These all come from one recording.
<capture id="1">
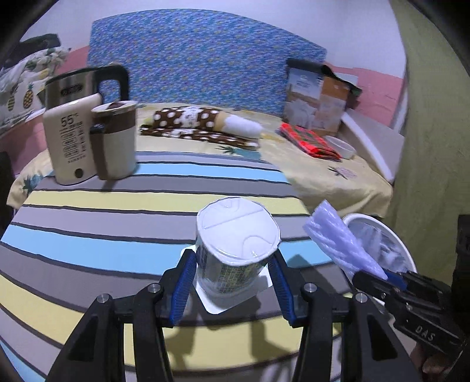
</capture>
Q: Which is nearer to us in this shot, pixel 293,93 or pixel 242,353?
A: Pixel 242,353
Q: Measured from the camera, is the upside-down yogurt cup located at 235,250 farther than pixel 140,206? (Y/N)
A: N
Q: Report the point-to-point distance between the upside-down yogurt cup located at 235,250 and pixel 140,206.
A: 0.213 m
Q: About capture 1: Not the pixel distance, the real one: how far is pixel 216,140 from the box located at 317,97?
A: 0.799 m
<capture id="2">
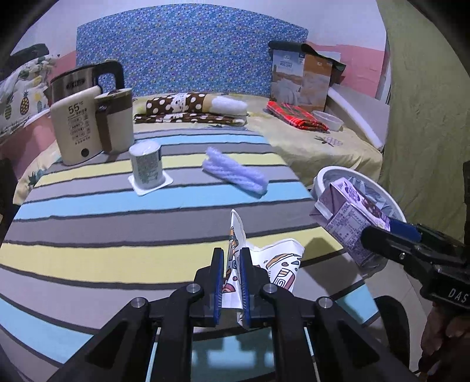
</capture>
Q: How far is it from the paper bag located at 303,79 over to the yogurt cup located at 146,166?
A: 1.214 m
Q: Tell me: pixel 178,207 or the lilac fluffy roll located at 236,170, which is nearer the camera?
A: Pixel 178,207
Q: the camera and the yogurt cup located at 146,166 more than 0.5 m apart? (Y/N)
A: N
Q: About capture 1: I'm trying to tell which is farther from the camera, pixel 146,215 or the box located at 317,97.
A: The box located at 317,97
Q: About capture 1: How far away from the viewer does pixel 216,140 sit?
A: 0.677 m
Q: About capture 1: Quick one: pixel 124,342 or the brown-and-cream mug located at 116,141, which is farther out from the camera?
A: The brown-and-cream mug located at 116,141
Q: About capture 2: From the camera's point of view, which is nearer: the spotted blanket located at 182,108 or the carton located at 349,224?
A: The carton
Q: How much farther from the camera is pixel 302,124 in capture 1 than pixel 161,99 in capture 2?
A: 0.496 m
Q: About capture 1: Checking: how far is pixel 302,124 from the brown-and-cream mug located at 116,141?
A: 1.236 m
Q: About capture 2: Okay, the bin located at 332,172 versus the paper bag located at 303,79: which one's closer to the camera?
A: The bin
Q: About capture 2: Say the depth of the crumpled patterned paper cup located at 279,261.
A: 0.131 m
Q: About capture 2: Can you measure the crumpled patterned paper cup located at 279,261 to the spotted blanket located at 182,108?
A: 0.757 m
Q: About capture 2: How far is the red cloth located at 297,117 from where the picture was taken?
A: 0.826 m
